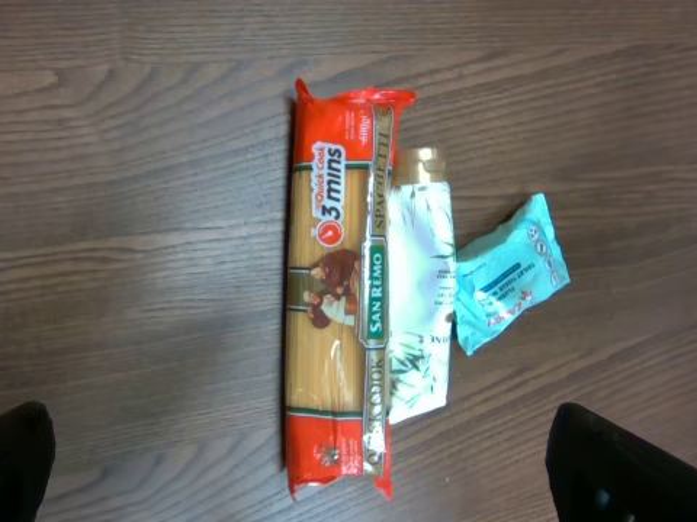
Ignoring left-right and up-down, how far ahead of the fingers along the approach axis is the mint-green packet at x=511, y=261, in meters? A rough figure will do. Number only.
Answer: 0.28
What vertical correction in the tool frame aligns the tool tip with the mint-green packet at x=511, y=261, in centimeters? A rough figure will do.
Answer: down: 10
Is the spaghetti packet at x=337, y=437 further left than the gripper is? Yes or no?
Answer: no
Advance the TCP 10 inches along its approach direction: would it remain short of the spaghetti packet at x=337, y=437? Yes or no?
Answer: no
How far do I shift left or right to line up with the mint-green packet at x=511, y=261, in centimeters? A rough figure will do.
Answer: right: 18
